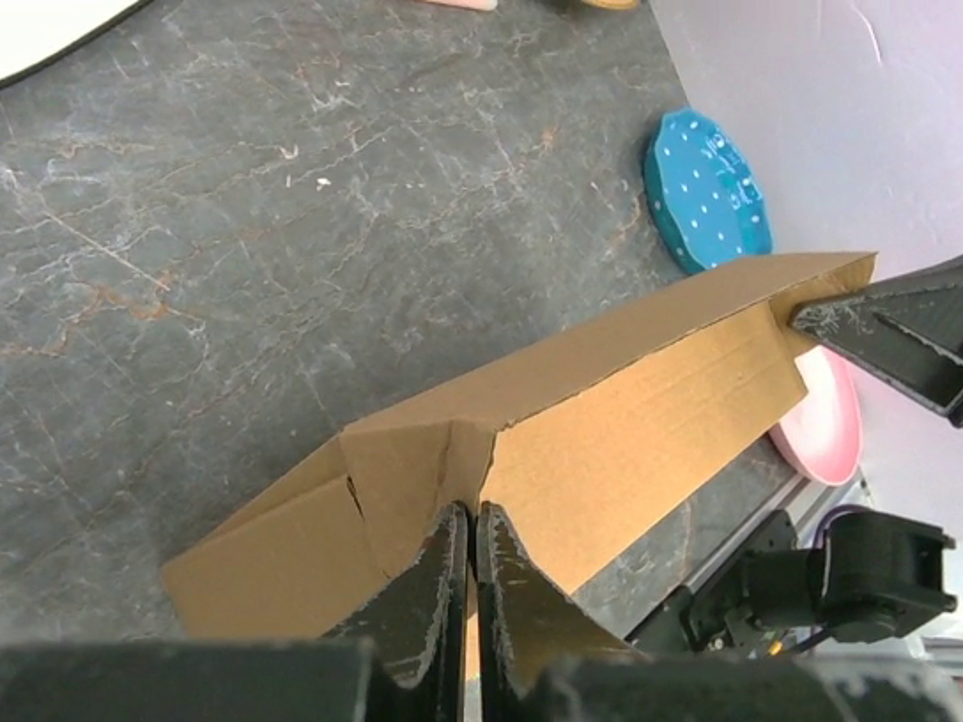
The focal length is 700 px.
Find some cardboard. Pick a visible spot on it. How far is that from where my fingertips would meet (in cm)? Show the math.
Where the fingertips would meet: pixel (473, 513), depth ≈ 14.9 cm
Cardboard: pixel (599, 425), depth ≈ 22.3 cm
Forward = object depth − fingertip depth = 22.3 − 14.9 = 7.4 cm
Right of the fingertips ≈ 4.0 cm
Down from the fingertips ≈ -1.9 cm
Straight-line distance = √(forward² + right² + down²) = √(7.4² + 4.0² + (-1.9)²) = 8.6 cm
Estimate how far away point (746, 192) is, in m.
0.732
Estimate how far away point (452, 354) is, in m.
0.444
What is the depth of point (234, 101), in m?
0.382
